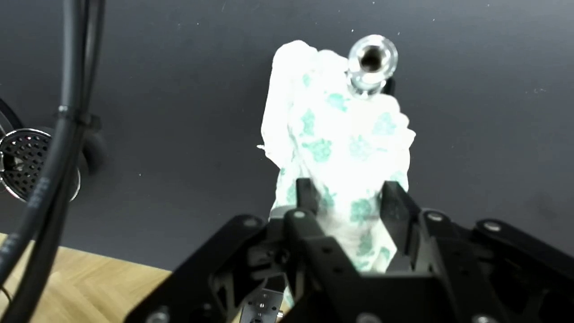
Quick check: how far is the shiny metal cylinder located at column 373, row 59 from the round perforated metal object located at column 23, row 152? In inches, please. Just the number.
15.1
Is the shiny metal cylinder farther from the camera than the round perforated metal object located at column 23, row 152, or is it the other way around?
round perforated metal object
